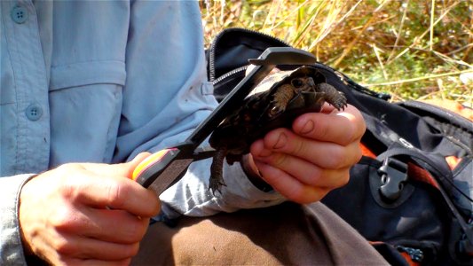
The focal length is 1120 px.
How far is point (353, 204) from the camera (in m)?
1.079
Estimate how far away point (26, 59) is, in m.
0.919
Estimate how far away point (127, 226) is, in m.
0.757
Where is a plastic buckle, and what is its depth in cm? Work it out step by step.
Position in the image: (392, 178)
Opposite edges: (390, 201), (395, 159)
Size in the image = sqrt((395 - 390)^2 + (201 - 159)^2) = 42 px
Real size: about 4.1 cm
Distance = focal length * real size / size in the image = 1120 * 4.1 / 42 = 109.3 cm
